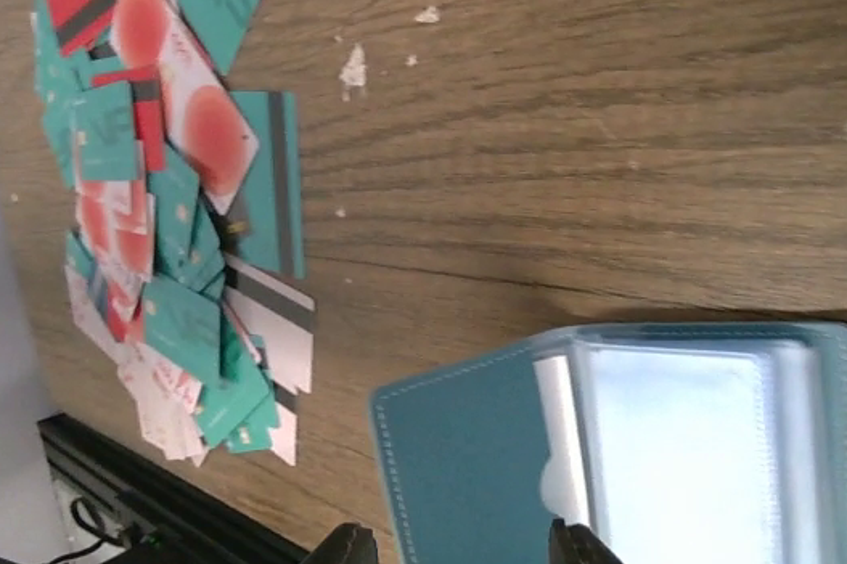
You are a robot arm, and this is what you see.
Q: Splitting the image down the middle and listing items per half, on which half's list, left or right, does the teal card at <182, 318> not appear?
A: right
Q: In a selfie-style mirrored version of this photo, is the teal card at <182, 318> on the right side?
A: yes
